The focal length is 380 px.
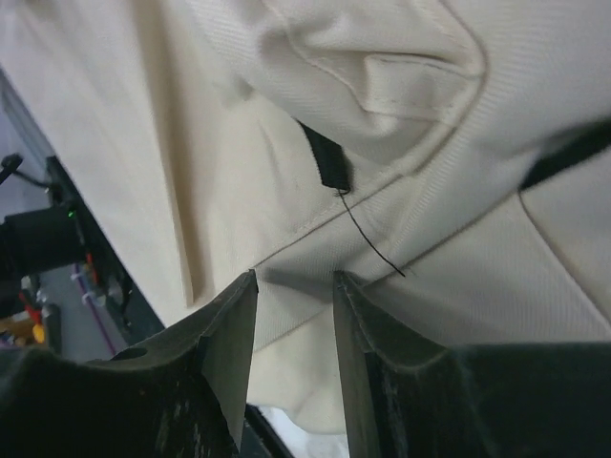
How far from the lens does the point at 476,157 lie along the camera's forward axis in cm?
9.3

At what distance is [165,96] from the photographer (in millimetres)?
170

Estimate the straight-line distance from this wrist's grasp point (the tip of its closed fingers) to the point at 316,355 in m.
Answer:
0.040

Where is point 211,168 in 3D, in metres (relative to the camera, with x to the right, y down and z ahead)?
(-0.045, -0.029, 0.171)

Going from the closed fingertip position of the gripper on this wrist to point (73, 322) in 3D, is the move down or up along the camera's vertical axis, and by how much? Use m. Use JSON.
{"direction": "down", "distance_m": 0.113}

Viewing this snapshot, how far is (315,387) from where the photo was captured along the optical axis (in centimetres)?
16.8

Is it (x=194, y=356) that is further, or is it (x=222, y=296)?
(x=222, y=296)

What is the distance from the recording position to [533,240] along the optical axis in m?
0.099

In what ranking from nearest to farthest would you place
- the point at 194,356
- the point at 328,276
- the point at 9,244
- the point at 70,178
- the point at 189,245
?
1. the point at 194,356
2. the point at 328,276
3. the point at 189,245
4. the point at 9,244
5. the point at 70,178

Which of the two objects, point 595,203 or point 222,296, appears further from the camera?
point 222,296

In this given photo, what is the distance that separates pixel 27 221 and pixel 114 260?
9.1cm

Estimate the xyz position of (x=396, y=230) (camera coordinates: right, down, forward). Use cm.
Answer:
(2.8, 0.0, 11.9)

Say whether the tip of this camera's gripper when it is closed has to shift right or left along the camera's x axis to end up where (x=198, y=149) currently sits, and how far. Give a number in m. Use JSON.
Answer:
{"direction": "left", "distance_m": 0.045}

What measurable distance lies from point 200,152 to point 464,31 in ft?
0.406

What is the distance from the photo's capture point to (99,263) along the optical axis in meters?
0.376

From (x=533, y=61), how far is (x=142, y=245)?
22.3cm

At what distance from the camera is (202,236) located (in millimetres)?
188

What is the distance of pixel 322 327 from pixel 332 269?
0.110 feet

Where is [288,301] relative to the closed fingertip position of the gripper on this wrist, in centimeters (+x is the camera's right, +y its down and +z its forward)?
(-0.3, 1.1, 1.4)

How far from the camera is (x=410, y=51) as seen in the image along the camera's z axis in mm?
93

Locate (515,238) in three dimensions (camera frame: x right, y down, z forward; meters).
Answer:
(0.056, 0.002, 0.101)

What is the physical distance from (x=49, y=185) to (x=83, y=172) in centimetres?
23.5

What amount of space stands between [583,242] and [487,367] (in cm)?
8.1

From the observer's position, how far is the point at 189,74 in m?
0.162

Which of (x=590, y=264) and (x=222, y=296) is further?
(x=222, y=296)

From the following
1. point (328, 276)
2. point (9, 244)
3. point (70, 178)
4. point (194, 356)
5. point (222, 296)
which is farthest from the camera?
point (70, 178)

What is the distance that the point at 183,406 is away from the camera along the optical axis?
2.48 inches
